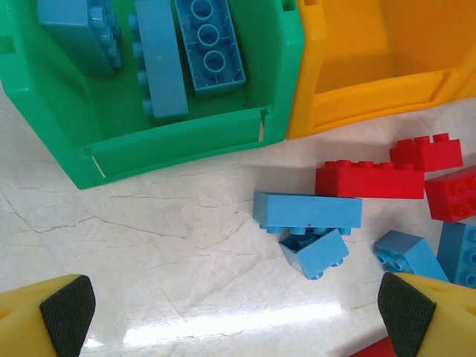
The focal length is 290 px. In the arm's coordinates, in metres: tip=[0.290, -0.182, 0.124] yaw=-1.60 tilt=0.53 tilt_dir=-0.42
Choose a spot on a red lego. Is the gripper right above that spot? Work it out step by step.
Red lego: at (442, 154)
Where the gripper would land: (200, 237)
Offset right in the picture ~ 0.160 m
Offset up in the picture ~ 0.055 m
Picture right, in the arm's axes = (cos(yaw), sin(yaw)) = (cos(-1.60), sin(-1.60)) = (-0.029, -1.000)
Picture up, in the arm's axes = (-sin(yaw), cos(yaw)) = (1.000, -0.029)
Move = offset right * picture right + offset up * picture up = 0.160 * (-0.029, -1.000) + 0.055 * (1.000, -0.029) = (0.050, -0.162) m
New position = tip + move = (0.290, -0.182) + (0.050, -0.162) = (0.340, -0.344) m
Length of the move = sqrt(0.050**2 + (-0.162)**2) = 0.170 m
Lined up (within 0.02 m)? 0.170 >= 0.02, so no
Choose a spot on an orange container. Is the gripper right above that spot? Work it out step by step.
Orange container: at (381, 57)
Where the gripper would land: (200, 237)
Offset right in the picture ~ 0.135 m
Offset up in the picture ~ 0.131 m
Picture right, in the arm's axes = (cos(yaw), sin(yaw)) = (cos(-1.60), sin(-1.60)) = (-0.029, -1.000)
Picture up, in the arm's axes = (-sin(yaw), cos(yaw)) = (1.000, -0.029)
Move = offset right * picture right + offset up * picture up = 0.135 * (-0.029, -1.000) + 0.131 * (1.000, -0.029) = (0.127, -0.139) m
New position = tip + move = (0.290, -0.182) + (0.127, -0.139) = (0.417, -0.321) m
Length of the move = sqrt(0.127**2 + (-0.139)**2) = 0.188 m
Lined up (within 0.02 m)? 0.188 >= 0.02, so no
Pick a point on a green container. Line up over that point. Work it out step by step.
Green container: at (90, 120)
Where the gripper would land: (200, 237)
Offset right in the picture ~ -0.066 m
Offset up in the picture ~ 0.074 m
Picture right, in the arm's axes = (cos(yaw), sin(yaw)) = (cos(-1.60), sin(-1.60)) = (-0.029, -1.000)
Picture up, in the arm's axes = (-sin(yaw), cos(yaw)) = (1.000, -0.029)
Move = offset right * picture right + offset up * picture up = -0.066 * (-0.029, -1.000) + 0.074 * (1.000, -0.029) = (0.076, 0.064) m
New position = tip + move = (0.290, -0.182) + (0.076, 0.064) = (0.366, -0.118) m
Length of the move = sqrt(0.076**2 + 0.064**2) = 0.099 m
Lined up to begin with (within 0.02 m)? 0.099 >= 0.02, so no
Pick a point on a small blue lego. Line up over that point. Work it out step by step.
Small blue lego: at (405, 253)
Where the gripper would land: (200, 237)
Offset right in the picture ~ 0.131 m
Offset up in the picture ~ -0.011 m
Picture right, in the arm's axes = (cos(yaw), sin(yaw)) = (cos(-1.60), sin(-1.60)) = (-0.029, -1.000)
Picture up, in the arm's axes = (-sin(yaw), cos(yaw)) = (1.000, -0.029)
Move = offset right * picture right + offset up * picture up = 0.131 * (-0.029, -1.000) + (-0.011) * (1.000, -0.029) = (-0.015, -0.131) m
New position = tip + move = (0.290, -0.182) + (-0.015, -0.131) = (0.275, -0.313) m
Length of the move = sqrt((-0.015)**2 + (-0.131)**2) = 0.132 m
Lined up to begin with (within 0.02 m)? 0.132 >= 0.02, so no
